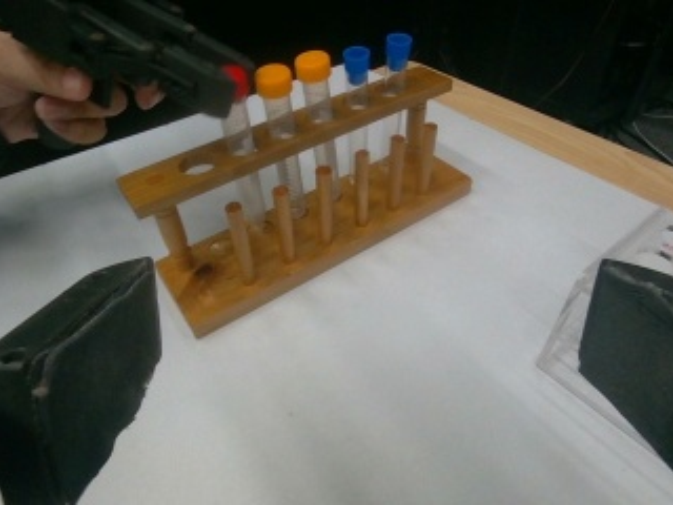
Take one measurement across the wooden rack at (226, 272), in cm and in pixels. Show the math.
Real span ≈ 19.6 cm
Edges: (168, 253), (435, 130)
Span in pixels = √((435 - 168)² + (253 - 130)²) = 294 px
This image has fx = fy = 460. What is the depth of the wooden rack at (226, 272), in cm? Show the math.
Distance from the camera = focal length · real span / span in pixels = 460 · 19.6 / 294 = 30.7 cm
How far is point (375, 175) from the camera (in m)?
0.37
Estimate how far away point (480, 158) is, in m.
0.41
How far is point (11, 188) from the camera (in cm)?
41.7
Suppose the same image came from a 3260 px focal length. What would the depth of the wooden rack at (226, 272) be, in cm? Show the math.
Distance from the camera = focal length · real span / span in pixels = 3260 · 19.6 / 294 = 217.3 cm
